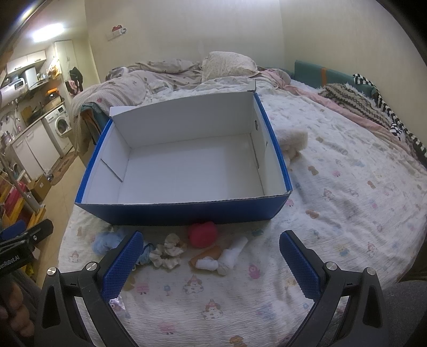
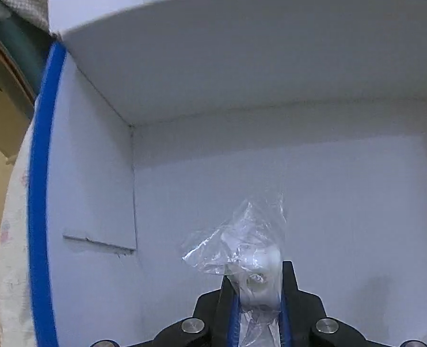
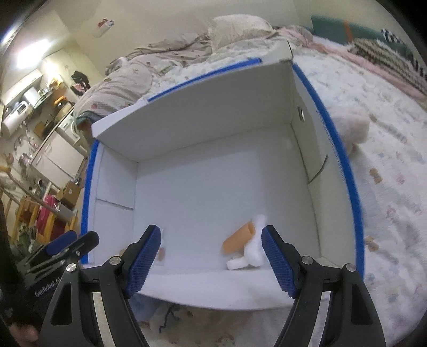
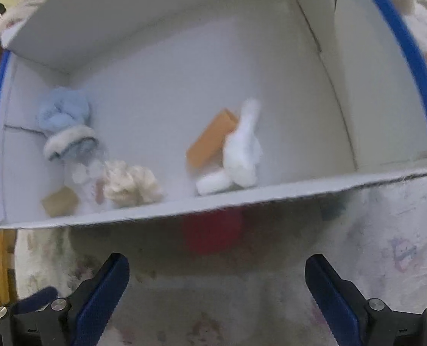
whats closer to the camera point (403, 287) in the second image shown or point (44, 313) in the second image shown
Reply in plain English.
Point (44, 313) in the second image shown is nearer.
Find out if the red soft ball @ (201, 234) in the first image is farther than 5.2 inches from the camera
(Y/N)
Y
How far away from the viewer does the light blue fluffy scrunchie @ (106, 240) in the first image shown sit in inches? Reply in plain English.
I'd say 8.6 inches.
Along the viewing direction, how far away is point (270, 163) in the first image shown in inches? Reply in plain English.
9.8 inches.
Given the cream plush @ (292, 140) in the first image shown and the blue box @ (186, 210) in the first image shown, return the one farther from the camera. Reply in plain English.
Probably the cream plush.
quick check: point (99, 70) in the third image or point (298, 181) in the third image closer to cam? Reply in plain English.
Point (298, 181) in the third image, I think.
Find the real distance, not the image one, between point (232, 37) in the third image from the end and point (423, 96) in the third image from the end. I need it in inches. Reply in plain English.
Somewhere around 7.4 inches.
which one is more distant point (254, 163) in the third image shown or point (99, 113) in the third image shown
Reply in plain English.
The more distant is point (99, 113) in the third image shown.
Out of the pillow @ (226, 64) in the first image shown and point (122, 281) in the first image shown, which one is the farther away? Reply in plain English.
The farther one is the pillow @ (226, 64) in the first image shown.
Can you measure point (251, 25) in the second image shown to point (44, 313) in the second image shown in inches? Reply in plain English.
Approximately 7.1 inches.
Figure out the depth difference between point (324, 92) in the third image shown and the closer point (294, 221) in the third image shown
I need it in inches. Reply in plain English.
4.9 inches farther.
